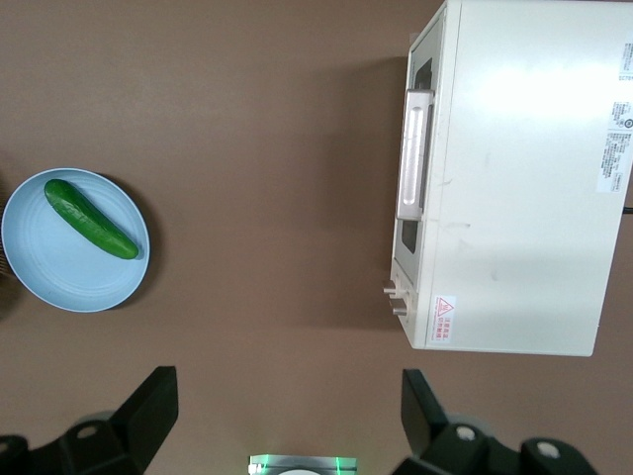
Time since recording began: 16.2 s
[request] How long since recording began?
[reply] 16.2 s
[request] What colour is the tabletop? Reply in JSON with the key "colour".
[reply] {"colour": "brown"}
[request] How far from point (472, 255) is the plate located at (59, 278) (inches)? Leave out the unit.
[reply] 24.2
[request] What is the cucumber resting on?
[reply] The cucumber is on a round plate.
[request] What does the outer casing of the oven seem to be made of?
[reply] Painted metal
